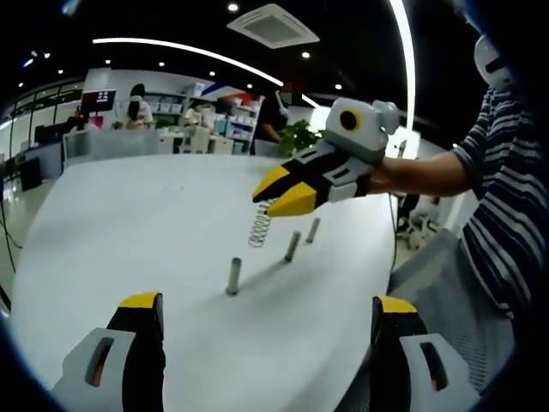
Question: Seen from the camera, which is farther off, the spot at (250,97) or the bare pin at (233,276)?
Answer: Probably the spot at (250,97).

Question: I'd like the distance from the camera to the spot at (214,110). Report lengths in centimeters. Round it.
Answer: It's about 340 cm away.

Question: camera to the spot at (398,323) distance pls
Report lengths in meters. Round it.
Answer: I'd estimate 0.06 m.

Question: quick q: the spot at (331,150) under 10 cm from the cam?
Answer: No

